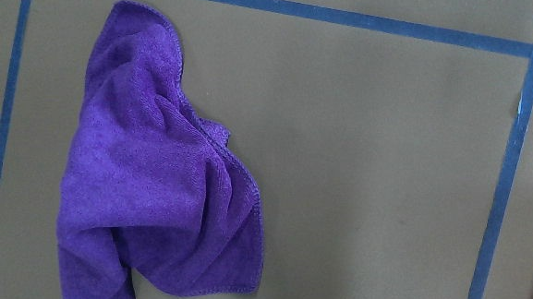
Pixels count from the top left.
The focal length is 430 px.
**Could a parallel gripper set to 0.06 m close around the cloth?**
No.

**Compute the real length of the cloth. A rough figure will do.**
Maybe 0.23 m.

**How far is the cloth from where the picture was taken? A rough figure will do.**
That's 0.30 m.

